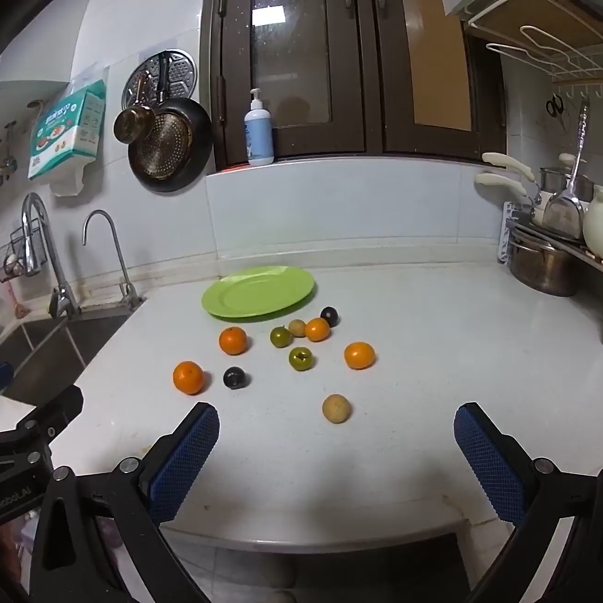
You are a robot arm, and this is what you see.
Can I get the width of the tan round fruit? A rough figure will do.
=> Approximately 0.03 m.
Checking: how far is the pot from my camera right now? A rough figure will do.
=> Approximately 0.49 m.
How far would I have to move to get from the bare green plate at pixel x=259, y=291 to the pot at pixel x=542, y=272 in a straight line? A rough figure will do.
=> Approximately 0.59 m.
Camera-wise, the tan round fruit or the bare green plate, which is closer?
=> The tan round fruit.
